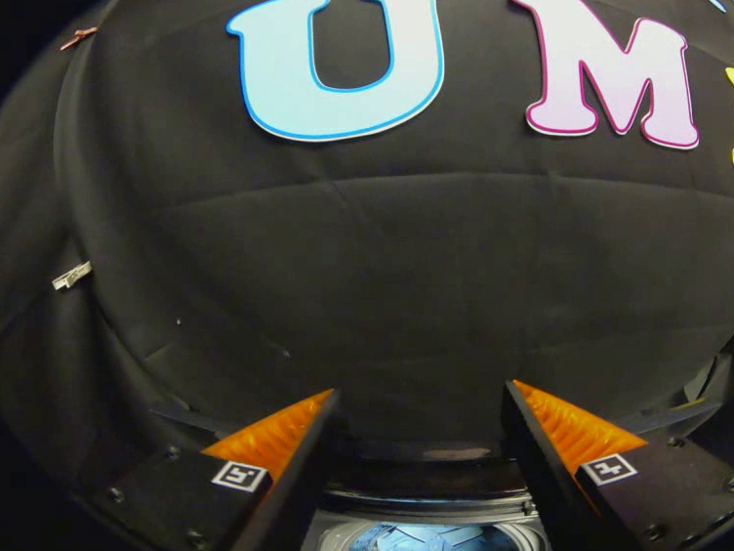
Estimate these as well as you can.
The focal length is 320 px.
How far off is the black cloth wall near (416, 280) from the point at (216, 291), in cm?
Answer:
36.6 cm
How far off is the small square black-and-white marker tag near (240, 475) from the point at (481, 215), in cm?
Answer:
44.5 cm
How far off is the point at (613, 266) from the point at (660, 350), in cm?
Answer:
38.4 cm
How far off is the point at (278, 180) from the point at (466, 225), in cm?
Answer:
28.2 cm
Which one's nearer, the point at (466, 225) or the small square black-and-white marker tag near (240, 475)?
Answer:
the small square black-and-white marker tag near (240, 475)
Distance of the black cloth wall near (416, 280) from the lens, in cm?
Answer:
49.7 cm
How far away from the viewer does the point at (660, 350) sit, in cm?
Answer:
52.3 cm
